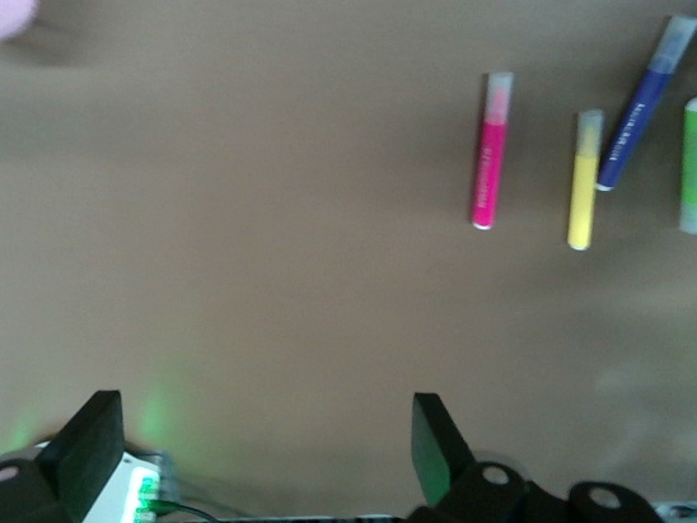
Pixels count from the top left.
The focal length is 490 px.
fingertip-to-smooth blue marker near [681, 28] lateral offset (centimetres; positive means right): +26.5
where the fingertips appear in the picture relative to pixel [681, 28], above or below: below
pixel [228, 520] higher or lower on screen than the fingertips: lower
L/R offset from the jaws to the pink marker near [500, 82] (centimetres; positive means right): +15.1
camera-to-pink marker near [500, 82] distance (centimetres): 34.3
